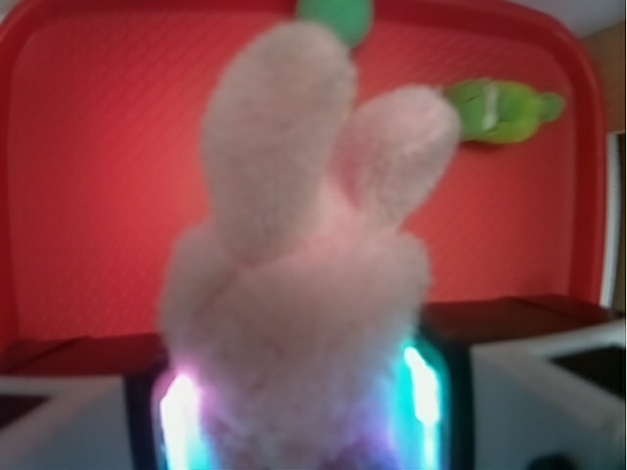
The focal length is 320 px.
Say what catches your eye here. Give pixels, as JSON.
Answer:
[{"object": "bunny", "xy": [305, 265]}]

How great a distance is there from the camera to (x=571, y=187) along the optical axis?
209 millimetres

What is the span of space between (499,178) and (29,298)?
0.303 m

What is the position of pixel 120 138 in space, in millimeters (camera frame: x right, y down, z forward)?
(-100, -57, 177)

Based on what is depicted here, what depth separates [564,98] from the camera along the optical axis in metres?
0.205

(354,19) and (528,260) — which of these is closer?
(354,19)

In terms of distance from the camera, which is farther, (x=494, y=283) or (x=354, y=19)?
(x=494, y=283)

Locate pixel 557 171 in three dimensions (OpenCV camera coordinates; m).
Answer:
(0.178, -0.046, 0.207)

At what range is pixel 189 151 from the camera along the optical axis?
18.1 cm

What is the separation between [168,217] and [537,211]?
23.8 cm

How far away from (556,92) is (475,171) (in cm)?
8.5

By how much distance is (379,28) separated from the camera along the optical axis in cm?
18.5

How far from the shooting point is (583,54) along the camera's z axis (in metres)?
0.193

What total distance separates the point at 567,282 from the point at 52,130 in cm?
34.6

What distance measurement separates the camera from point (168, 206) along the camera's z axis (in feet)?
0.604

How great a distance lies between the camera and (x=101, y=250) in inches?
7.25

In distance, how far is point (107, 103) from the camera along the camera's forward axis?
174 mm
